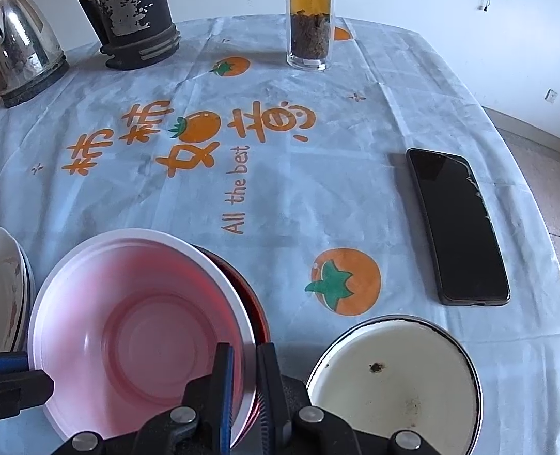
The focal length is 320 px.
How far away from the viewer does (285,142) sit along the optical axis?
304 millimetres

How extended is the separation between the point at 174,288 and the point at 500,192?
32.8cm

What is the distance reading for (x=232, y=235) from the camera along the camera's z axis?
0.792 feet

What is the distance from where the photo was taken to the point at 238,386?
11.4cm

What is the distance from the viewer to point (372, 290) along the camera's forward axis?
0.22 meters

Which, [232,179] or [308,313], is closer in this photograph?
[308,313]

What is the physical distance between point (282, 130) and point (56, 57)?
498 mm

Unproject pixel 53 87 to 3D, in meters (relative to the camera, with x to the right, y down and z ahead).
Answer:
(-0.400, -0.281, 0.436)

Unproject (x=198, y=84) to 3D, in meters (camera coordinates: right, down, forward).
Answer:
(-0.100, -0.190, 0.377)

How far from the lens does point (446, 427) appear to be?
5.45 inches

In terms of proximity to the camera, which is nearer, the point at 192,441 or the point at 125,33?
the point at 192,441

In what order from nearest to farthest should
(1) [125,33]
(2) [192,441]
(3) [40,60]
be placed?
(2) [192,441], (1) [125,33], (3) [40,60]

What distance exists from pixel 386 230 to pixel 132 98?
0.35 m

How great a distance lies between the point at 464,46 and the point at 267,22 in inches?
61.51

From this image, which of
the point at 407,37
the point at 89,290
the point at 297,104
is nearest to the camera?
the point at 89,290

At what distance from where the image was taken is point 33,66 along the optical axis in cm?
40.0

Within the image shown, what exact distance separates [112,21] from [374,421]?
0.56 meters

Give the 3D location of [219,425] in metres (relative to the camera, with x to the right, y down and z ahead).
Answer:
(-0.014, 0.050, 0.068)

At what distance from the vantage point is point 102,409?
129 millimetres

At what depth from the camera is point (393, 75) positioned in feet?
1.33

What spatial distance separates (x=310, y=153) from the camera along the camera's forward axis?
296 millimetres

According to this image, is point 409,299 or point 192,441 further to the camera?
point 409,299

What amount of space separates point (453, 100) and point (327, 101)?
196 millimetres
